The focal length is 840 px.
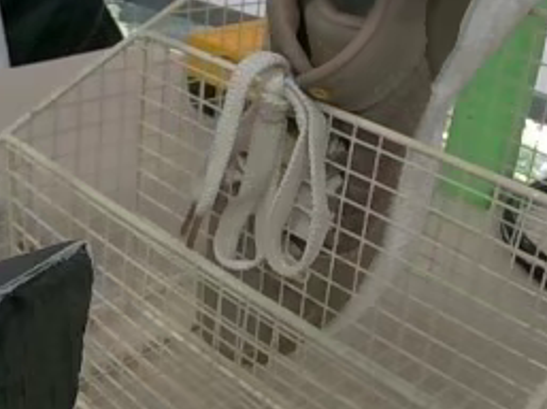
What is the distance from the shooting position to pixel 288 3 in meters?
0.30

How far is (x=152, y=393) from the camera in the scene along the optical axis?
0.41 metres

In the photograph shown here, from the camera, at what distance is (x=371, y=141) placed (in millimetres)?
322

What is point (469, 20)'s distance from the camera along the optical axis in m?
0.31

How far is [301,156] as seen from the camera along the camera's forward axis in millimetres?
317

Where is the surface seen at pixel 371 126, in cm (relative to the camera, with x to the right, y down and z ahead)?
(3.6, -2.8, 30.8)

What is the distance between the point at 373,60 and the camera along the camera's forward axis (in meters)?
0.30

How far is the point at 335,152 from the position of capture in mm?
326

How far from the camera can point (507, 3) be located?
12.41 inches

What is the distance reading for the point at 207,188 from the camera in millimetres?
326
